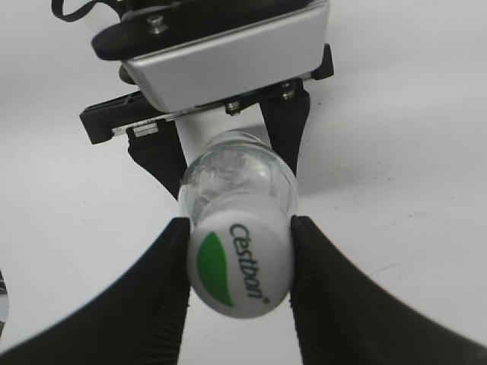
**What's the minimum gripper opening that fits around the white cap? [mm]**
about 28mm

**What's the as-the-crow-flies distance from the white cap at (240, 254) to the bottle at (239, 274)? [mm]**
about 5mm

